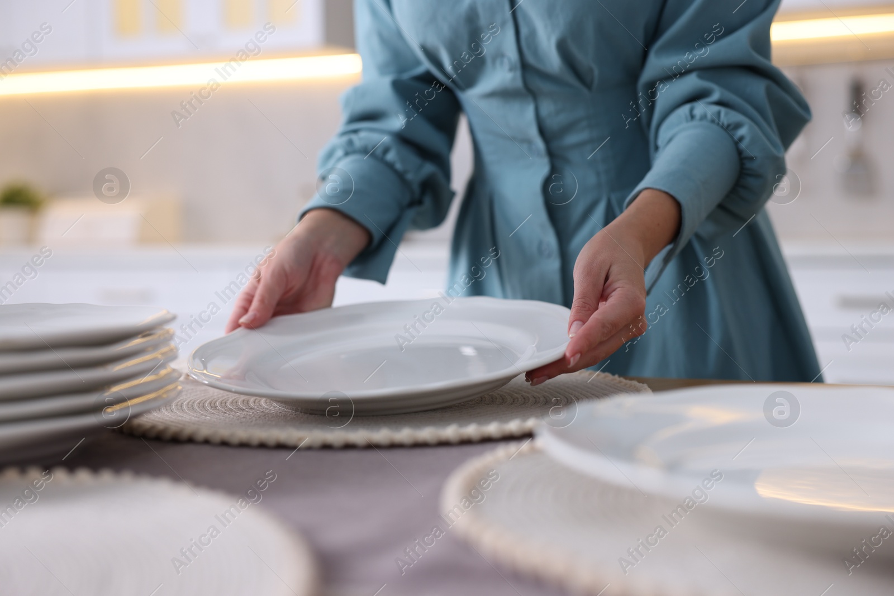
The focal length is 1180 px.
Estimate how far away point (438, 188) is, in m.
1.337
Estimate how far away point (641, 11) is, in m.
1.164
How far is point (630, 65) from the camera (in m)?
1.208
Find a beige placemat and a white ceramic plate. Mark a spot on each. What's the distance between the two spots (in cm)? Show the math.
Beige placemat: pixel (376, 432), depth ≈ 74.8 cm
White ceramic plate: pixel (387, 353), depth ≈ 90.6 cm
Difference in the image plane ≈ 4.2 cm
Depth difference = 90.6 - 74.8 = 15.8 cm
Distance = sqrt(difference in the image plane^2 + depth difference^2) = sqrt(4.2^2 + 15.8^2) = 16.3 cm
